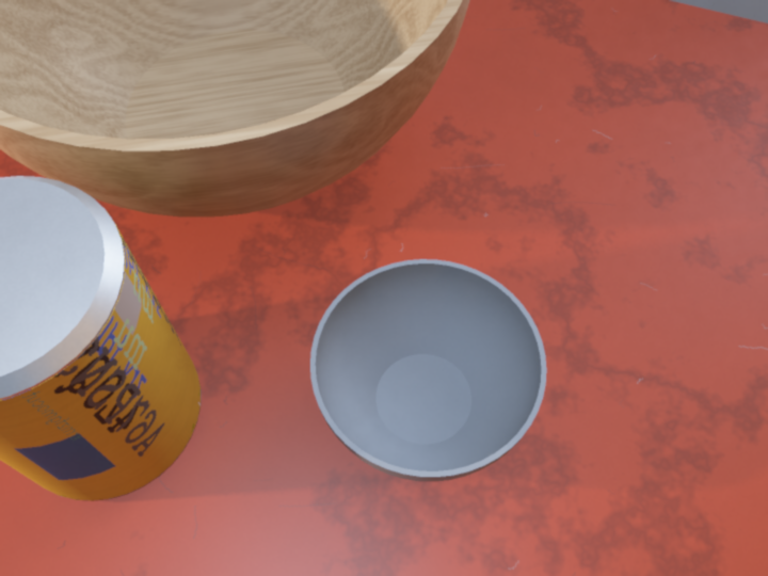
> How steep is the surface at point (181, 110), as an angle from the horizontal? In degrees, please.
about 0°
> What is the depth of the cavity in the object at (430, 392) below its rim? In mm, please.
about 38 millimeters
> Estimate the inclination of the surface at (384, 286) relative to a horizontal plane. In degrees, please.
about 77°
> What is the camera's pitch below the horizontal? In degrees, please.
about 61°
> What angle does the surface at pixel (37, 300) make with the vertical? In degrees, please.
about 90°
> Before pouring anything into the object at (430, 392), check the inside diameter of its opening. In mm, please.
about 81 millimeters
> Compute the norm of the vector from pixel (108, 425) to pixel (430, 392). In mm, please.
about 126 millimeters
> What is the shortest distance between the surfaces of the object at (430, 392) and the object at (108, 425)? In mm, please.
about 47 millimeters
